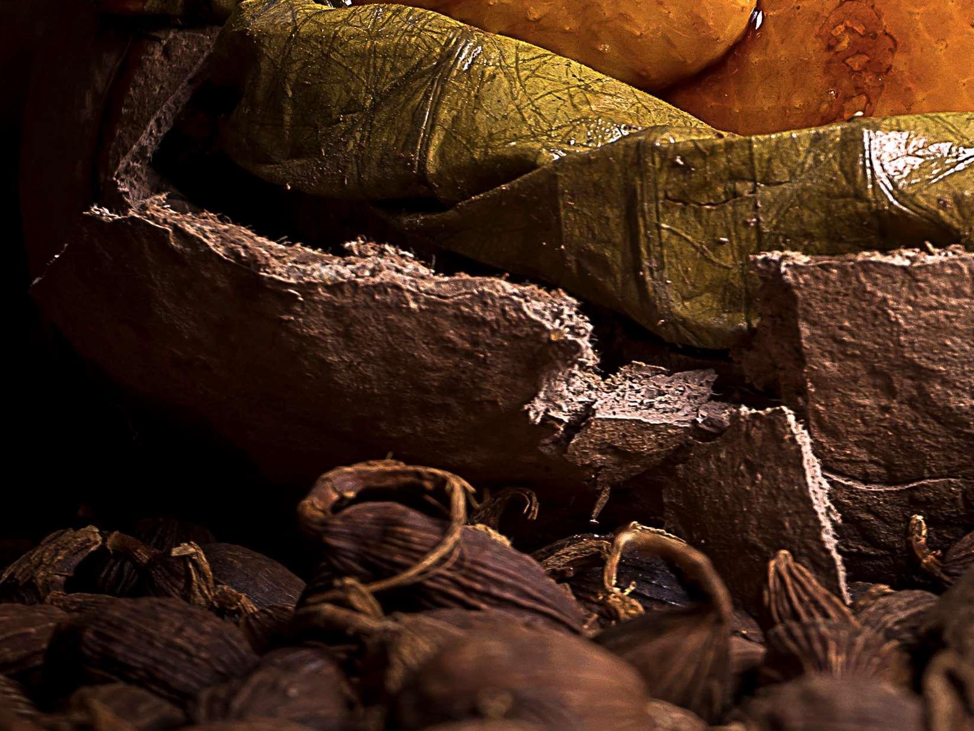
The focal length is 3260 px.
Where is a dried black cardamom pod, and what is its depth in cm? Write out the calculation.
Pixel: (426, 545)
Opposite edges: (306, 495), (586, 617)
Size in pixels = √((586 − 306)² + (617 − 495)²) = 305 px
Physical size ≈ 4.4 cm
Depth = focal length × physical size / size in pixels = 3260 × 4.4 / 305 = 47.0 cm
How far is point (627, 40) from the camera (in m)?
0.508
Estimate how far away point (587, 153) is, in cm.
48.6
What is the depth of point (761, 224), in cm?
48.2
